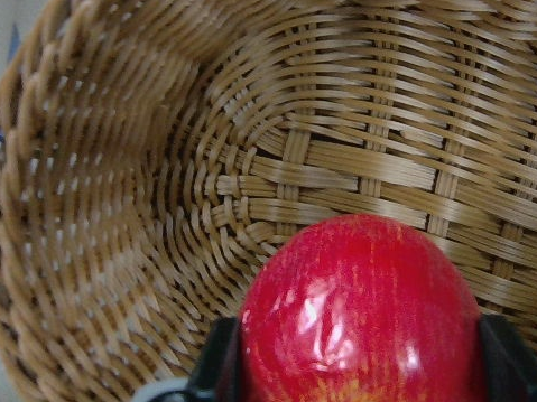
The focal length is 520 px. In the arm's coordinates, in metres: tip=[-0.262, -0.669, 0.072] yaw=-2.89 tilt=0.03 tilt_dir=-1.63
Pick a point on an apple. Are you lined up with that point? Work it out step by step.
Apple: pixel (358, 315)
Where the gripper would land: (359, 343)
Gap right in the image ≈ -0.002 m
Gap up in the image ≈ 0.019 m
Image right, in the arm's axes = (cos(yaw), sin(yaw)) = (cos(-2.89), sin(-2.89)) = (-0.969, -0.249)
Image up, in the arm's axes = (-sin(yaw), cos(yaw)) = (0.249, -0.969)
Move = gap right × image right + gap up × image up = -0.002 × (-0.969, -0.249) + 0.019 × (0.249, -0.969) = (0.007, -0.018) m
Goal = tip + move = (-0.262, -0.669) + (0.007, -0.018) = (-0.255, -0.687) m
Distance to move = √(0.007² + (-0.018)²) = 0.019 m
Lined up (within 0.02 m)? 0.019 < 0.02, so yes
